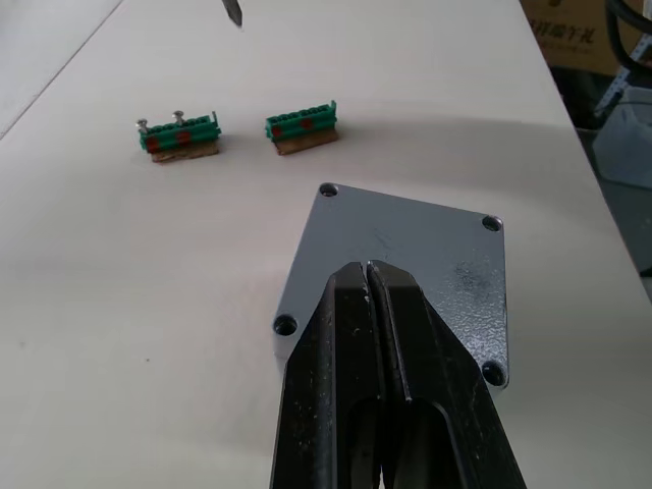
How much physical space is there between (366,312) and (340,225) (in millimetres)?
88

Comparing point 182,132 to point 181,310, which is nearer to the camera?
point 181,310

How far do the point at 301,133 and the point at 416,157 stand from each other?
7.8 cm

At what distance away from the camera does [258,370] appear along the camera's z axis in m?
0.178

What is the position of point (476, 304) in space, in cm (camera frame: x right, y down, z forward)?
(5.1, 2.1, 13.6)

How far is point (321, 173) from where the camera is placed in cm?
25.3

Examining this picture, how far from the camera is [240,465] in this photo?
0.510ft

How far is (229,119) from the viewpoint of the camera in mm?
279

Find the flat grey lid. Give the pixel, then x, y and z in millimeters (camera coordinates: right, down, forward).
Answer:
[408,256], at (29, 5, 145)

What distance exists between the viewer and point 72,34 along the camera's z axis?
13.33 inches

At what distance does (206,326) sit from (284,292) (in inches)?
2.88

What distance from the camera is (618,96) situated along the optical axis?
1255 millimetres

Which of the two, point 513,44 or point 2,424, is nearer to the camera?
point 2,424

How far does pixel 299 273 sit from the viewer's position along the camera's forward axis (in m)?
0.140

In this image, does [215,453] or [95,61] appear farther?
[95,61]

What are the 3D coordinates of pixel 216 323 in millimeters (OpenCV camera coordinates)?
(-52, 38, 190)

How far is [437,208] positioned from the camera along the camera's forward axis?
0.538ft

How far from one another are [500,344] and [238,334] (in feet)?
0.378
